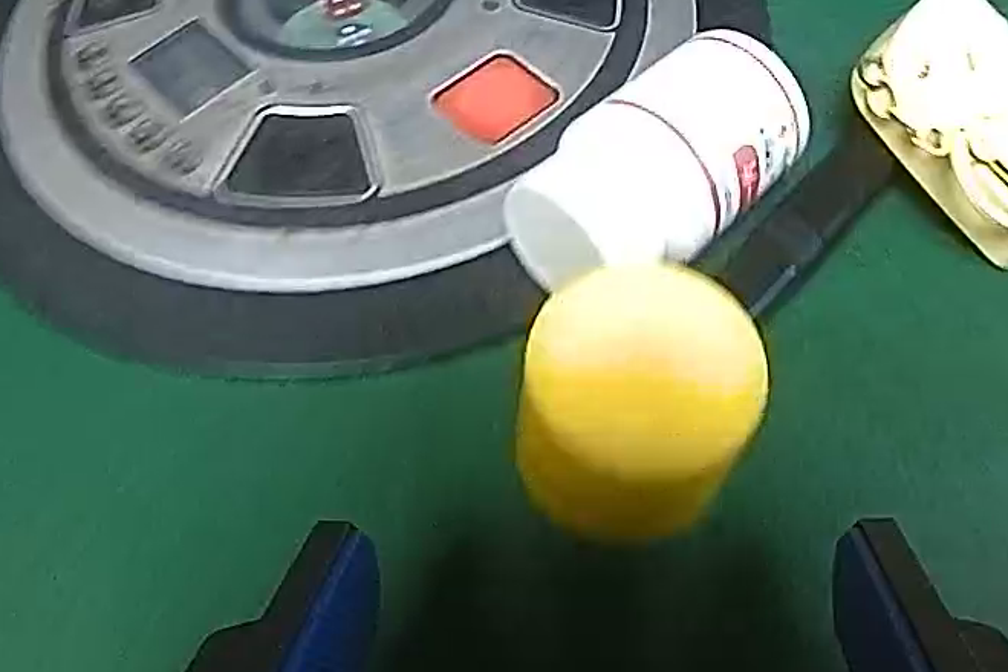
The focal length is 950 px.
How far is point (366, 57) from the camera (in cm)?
21.7
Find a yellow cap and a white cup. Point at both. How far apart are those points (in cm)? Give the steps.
Yellow cap: pixel (644, 368), depth ≈ 14.5 cm
White cup: pixel (661, 167), depth ≈ 16.7 cm
Gap in the image plane ≈ 3.4 cm
Depth gap = 16.7 − 14.5 = 2.2 cm
Straight-line distance = √(gap in the image plane² + depth gap²) = √(3.4² + 2.2²) = 4.0 cm
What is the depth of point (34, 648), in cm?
13.5
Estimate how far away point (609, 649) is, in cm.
15.1
